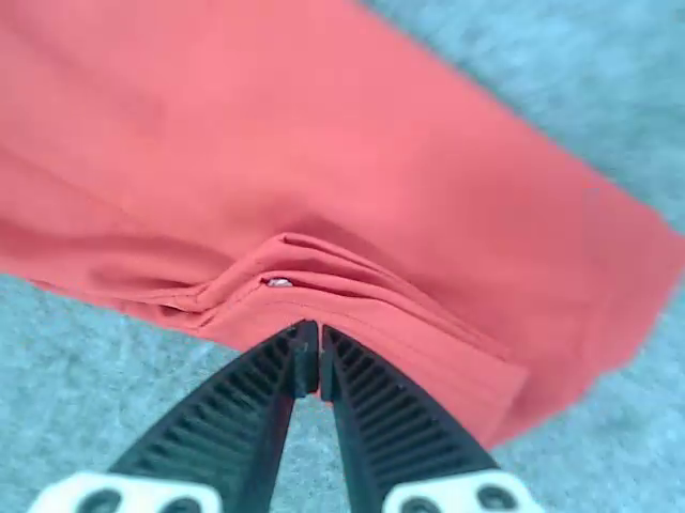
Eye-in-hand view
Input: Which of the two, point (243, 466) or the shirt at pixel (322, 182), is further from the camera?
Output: shirt at pixel (322, 182)
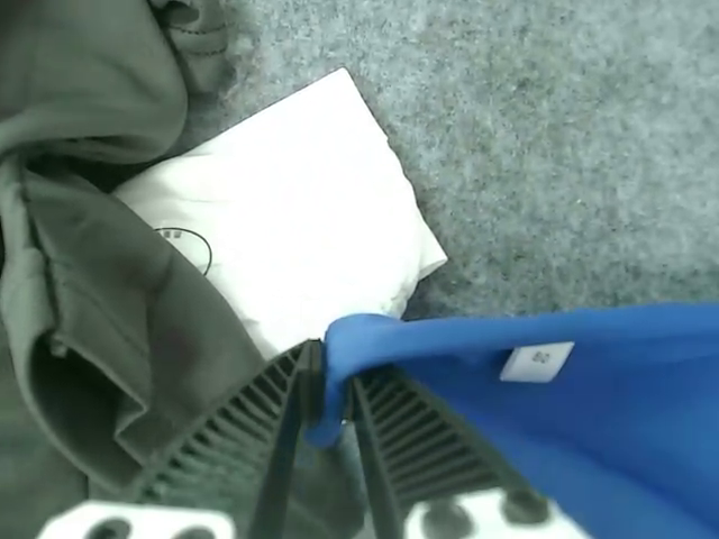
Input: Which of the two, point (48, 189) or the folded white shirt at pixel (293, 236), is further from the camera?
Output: folded white shirt at pixel (293, 236)
